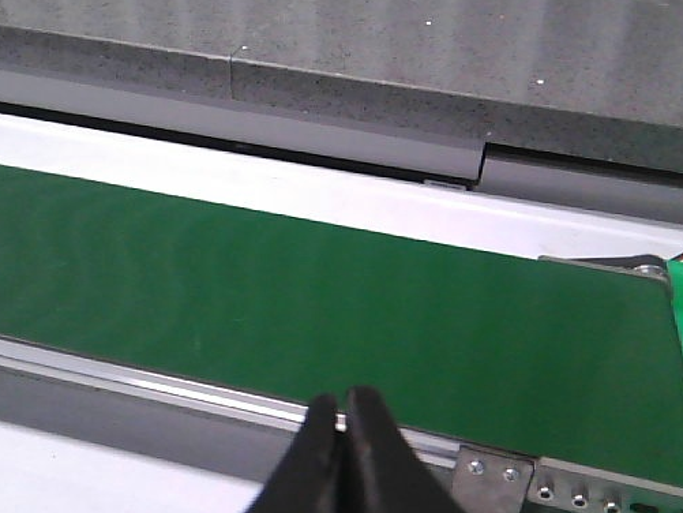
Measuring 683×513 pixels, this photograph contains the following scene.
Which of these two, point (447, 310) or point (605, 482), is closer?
point (605, 482)

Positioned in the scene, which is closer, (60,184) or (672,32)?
(60,184)

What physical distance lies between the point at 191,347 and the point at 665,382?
0.243 metres

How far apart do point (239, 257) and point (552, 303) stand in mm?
187

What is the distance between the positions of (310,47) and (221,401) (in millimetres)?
392

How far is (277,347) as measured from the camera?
35.1cm

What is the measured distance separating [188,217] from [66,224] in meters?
0.075

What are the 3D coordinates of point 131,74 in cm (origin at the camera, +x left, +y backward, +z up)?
(19.1, -61.2, 16.5)

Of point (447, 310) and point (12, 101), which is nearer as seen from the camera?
point (447, 310)

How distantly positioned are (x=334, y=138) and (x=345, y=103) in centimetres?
5.0

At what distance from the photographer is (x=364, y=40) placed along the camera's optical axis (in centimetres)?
64.3

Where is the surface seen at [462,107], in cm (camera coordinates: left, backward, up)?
(-10.1, -56.1, 12.4)

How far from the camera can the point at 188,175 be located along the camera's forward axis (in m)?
0.617

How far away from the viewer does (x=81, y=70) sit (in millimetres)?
621

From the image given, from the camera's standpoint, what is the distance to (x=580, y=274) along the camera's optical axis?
1.348ft

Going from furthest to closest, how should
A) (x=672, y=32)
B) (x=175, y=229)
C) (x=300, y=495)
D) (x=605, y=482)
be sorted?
(x=672, y=32) > (x=175, y=229) > (x=605, y=482) > (x=300, y=495)

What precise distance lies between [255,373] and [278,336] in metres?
0.028

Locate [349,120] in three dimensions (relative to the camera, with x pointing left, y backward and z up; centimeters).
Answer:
(-0.7, -60.7, 12.2)

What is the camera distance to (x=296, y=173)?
0.628 metres

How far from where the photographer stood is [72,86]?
0.642m

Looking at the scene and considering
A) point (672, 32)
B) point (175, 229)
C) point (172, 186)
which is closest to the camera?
point (175, 229)

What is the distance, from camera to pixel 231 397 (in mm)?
330

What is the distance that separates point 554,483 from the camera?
11.93 inches
